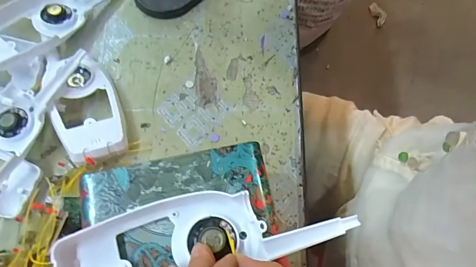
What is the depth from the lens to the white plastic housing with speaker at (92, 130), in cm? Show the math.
Edge pixels: (83, 55), (116, 155)
Actual span across the line of sight ≈ 9.6 cm
Span in pixels = sqrt((116 - 83)^2 + (155 - 55)^2) = 105 px
Focal length ≈ 340 px
Distance from the camera = focal length * actual span / span in pixels = 340 * 9.6 / 105 = 31.1 cm
